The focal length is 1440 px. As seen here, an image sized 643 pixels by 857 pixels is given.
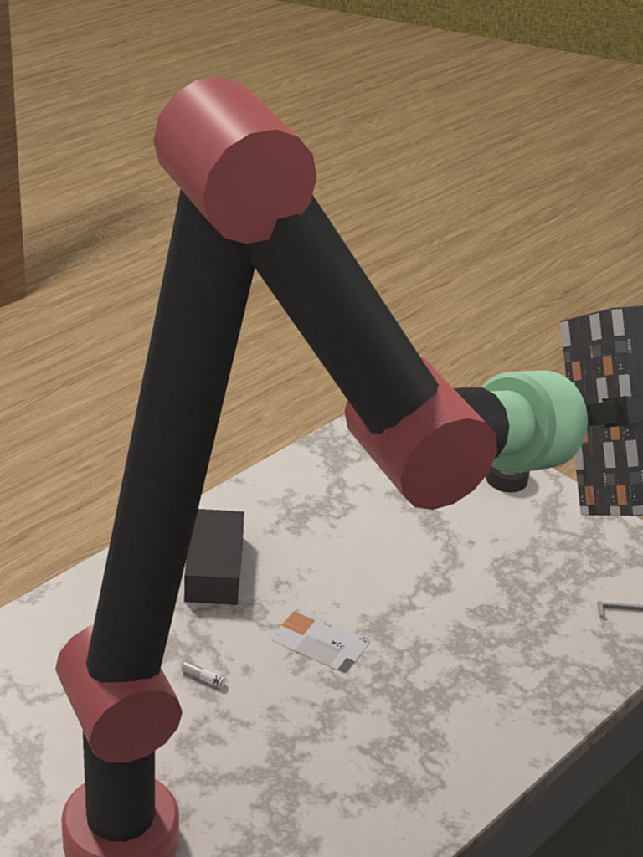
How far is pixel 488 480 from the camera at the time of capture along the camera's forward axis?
1.662 meters

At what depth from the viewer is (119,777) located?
44.90 inches

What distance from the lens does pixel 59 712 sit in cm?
134.1

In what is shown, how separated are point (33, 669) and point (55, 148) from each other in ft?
8.955

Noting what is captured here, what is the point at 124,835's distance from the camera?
1.183m

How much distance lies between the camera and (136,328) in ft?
10.502

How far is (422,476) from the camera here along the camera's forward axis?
957mm

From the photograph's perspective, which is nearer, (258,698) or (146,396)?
(146,396)

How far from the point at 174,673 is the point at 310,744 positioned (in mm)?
155

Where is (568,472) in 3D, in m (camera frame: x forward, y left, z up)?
(2.886, -0.495, -0.088)

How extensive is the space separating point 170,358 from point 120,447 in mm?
1936

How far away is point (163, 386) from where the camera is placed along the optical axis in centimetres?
95.0

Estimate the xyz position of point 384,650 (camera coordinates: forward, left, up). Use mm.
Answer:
(1435, -63, -221)

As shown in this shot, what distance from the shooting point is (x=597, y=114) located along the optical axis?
4.326 metres

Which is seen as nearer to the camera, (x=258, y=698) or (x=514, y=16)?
(x=258, y=698)

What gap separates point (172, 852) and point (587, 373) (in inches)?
20.92

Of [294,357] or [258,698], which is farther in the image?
[294,357]
